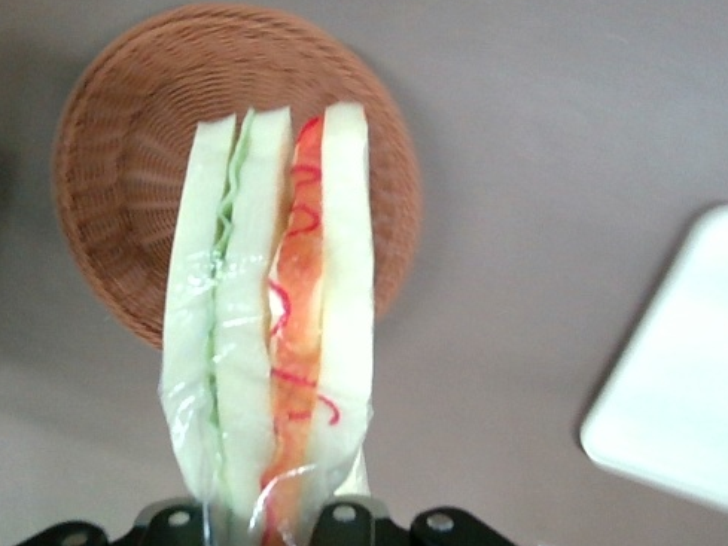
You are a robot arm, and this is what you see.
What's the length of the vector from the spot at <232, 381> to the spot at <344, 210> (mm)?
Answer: It comes to 47 millimetres.
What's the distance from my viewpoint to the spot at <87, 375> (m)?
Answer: Estimated at 0.574 metres.
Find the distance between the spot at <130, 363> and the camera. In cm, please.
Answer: It's roughly 56.6 centimetres from the lens.
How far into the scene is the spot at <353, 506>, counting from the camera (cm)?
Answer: 11.1 centimetres or so.
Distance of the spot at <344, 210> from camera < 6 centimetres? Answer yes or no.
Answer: No
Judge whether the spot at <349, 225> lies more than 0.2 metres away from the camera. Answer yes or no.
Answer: No
